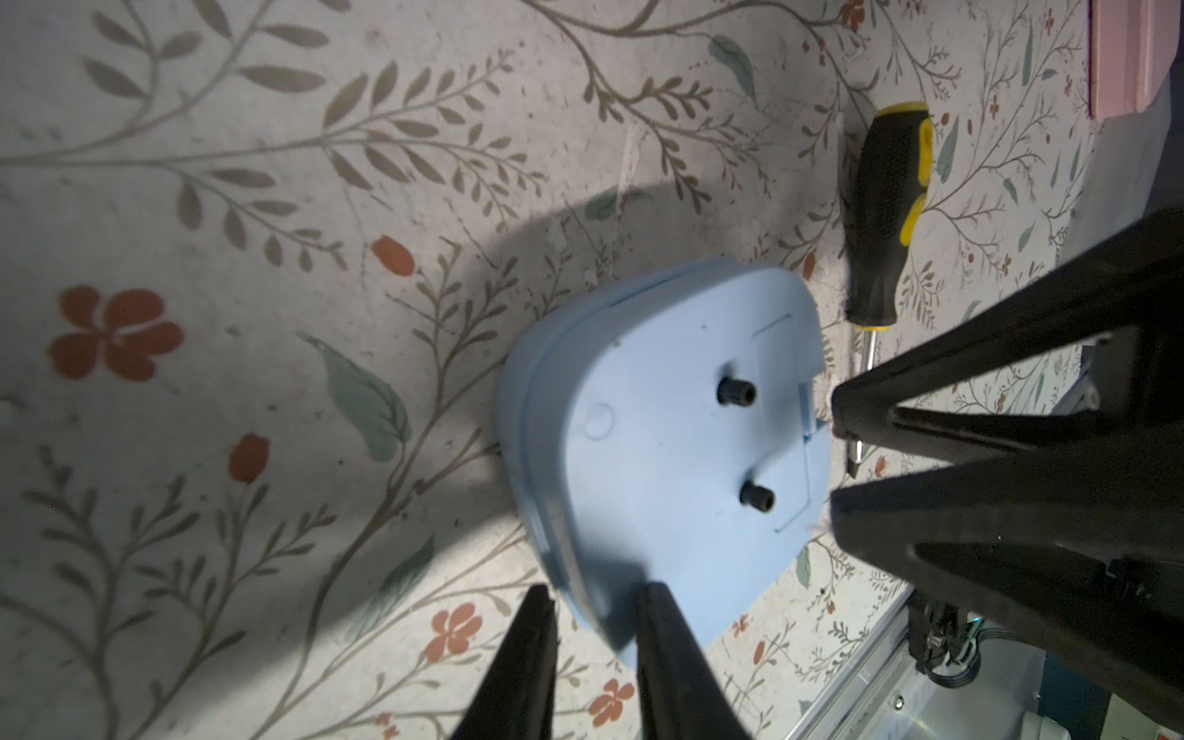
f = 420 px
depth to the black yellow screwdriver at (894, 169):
158 mm
